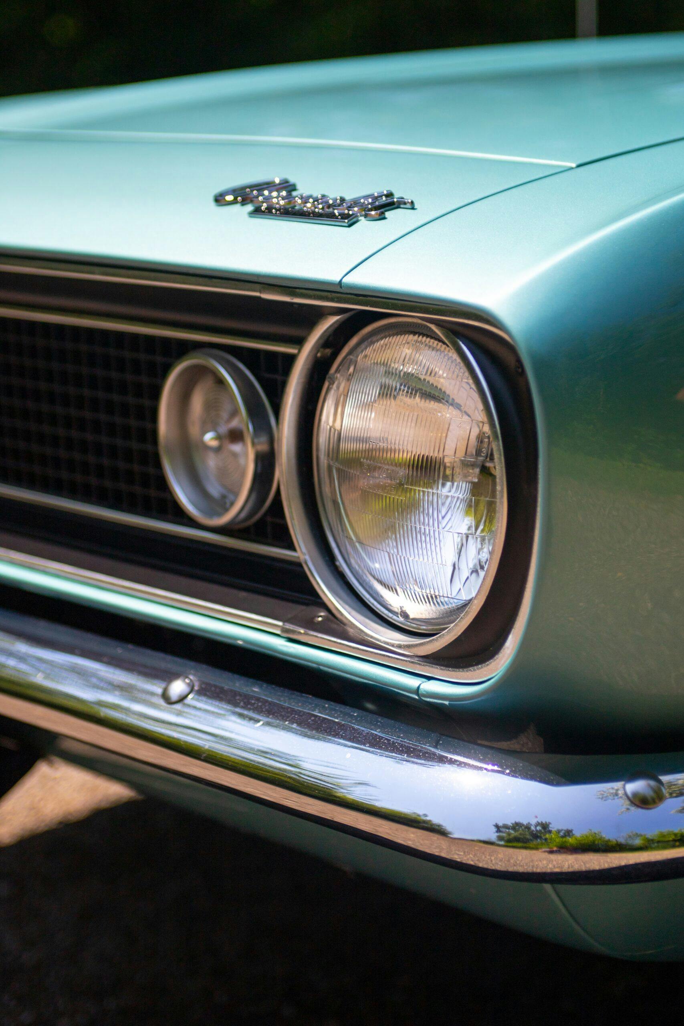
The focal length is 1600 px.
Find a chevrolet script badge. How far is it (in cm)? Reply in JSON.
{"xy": [310, 203], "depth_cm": 92.9}
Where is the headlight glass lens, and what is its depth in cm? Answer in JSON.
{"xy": [406, 476], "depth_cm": 88.4}
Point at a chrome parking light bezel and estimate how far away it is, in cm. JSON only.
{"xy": [253, 439], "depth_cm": 95.5}
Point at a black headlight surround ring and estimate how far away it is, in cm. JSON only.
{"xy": [312, 521], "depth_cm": 93.4}
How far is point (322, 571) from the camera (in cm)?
92.9
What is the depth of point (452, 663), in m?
0.879
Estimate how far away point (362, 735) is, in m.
0.885
